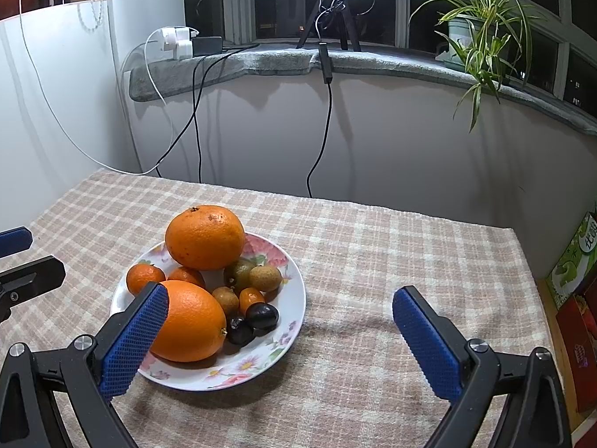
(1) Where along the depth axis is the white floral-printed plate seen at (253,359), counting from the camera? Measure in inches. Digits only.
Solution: 7.1
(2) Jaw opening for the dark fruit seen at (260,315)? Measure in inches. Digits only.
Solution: 1.0
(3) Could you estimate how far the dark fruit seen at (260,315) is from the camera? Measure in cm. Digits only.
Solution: 20.2
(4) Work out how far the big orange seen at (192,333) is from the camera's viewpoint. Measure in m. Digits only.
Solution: 0.169
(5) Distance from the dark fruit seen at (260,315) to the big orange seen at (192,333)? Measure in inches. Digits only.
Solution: 2.2
